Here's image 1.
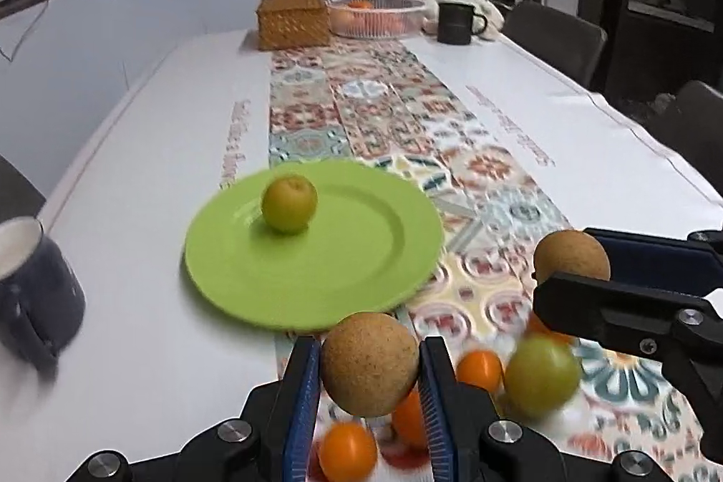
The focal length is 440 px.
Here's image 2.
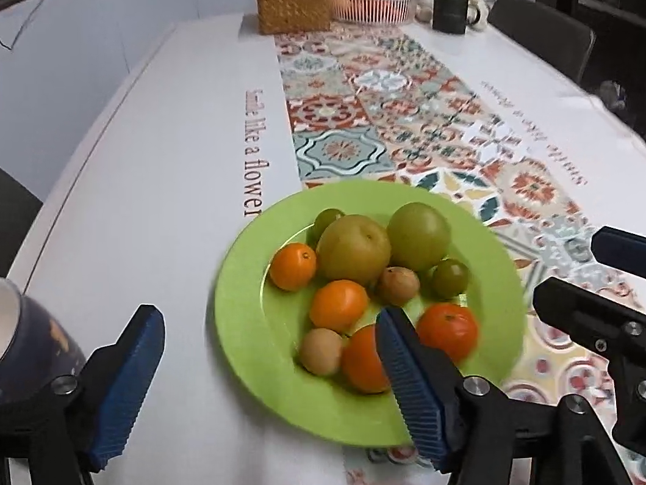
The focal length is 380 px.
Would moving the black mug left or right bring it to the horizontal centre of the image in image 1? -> right
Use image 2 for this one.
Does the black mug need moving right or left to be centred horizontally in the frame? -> left
